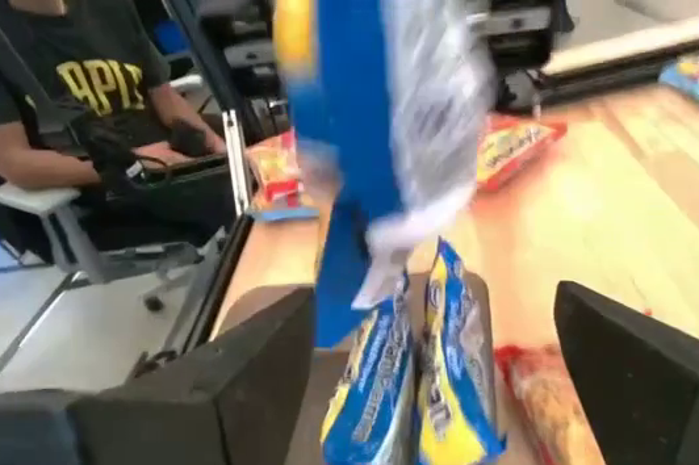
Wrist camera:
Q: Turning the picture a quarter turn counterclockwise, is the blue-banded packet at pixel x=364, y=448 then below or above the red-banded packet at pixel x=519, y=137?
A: below
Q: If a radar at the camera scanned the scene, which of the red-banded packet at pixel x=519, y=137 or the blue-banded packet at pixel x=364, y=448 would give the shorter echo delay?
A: the blue-banded packet
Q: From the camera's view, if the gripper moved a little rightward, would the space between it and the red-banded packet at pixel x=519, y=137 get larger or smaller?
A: smaller
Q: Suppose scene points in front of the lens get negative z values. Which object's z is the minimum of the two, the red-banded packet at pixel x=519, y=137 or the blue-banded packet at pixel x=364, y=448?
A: the red-banded packet
